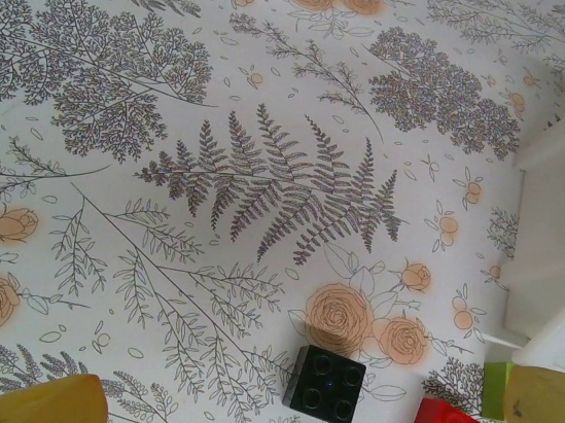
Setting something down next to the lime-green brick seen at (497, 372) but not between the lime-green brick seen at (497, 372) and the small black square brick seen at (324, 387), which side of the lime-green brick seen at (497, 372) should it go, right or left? right
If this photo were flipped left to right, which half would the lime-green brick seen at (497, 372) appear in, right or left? left
